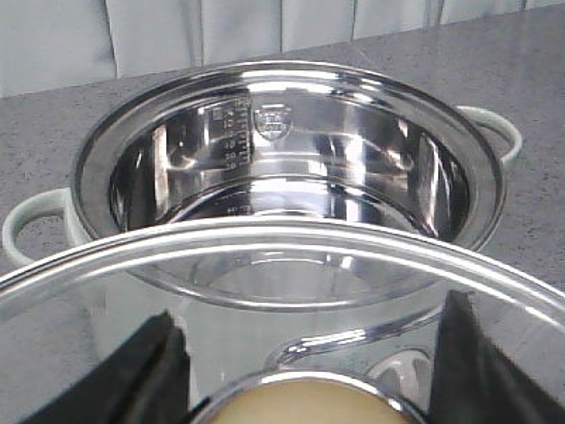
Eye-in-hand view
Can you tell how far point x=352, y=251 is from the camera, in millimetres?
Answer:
202 mm
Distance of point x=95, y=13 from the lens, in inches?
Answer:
27 in
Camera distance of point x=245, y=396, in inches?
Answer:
4 in
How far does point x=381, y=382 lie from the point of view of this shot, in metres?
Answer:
0.11 m
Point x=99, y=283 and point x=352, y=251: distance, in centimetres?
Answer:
7 cm
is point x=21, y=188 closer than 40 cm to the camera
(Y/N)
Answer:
N
